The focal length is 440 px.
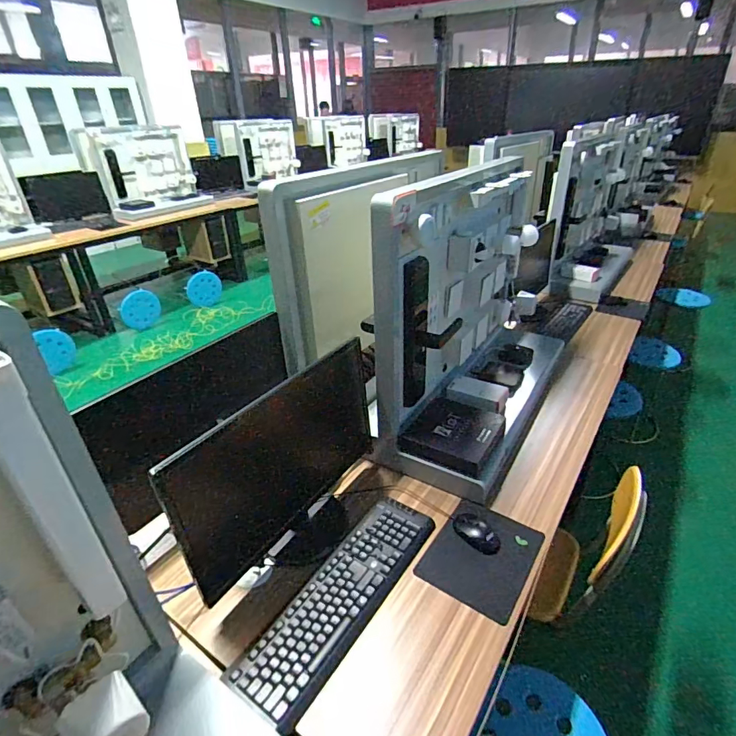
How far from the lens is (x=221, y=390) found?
105.7 centimetres

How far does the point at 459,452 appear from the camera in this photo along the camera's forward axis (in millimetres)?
1081

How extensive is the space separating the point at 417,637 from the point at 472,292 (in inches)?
34.20

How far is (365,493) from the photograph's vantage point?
1.099 meters

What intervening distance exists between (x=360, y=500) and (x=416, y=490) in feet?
0.458

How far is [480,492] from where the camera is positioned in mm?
1044

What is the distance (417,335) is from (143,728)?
0.823m

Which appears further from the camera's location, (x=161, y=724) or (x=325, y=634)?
(x=325, y=634)

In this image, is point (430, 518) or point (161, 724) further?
point (430, 518)

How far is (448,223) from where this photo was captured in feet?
3.532

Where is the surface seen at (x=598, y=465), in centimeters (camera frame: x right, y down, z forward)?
(103.0, 43.6, 192.8)

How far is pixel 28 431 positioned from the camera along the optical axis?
1.396ft

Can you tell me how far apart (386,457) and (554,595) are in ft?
2.254

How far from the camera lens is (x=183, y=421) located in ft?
3.218

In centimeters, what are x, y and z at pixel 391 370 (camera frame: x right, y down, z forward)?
(5.7, 0.7, 102.6)

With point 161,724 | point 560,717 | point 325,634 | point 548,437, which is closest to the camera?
point 161,724

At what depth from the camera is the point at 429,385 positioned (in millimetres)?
1325

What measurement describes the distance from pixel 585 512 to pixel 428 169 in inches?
58.56

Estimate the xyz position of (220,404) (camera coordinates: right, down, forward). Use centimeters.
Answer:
(-34.3, 8.4, 106.1)

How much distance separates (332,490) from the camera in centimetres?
108.2

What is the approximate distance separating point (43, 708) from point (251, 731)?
0.268 m

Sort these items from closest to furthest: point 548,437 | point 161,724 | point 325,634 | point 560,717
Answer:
point 161,724, point 325,634, point 560,717, point 548,437

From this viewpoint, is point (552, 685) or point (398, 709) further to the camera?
point (552, 685)
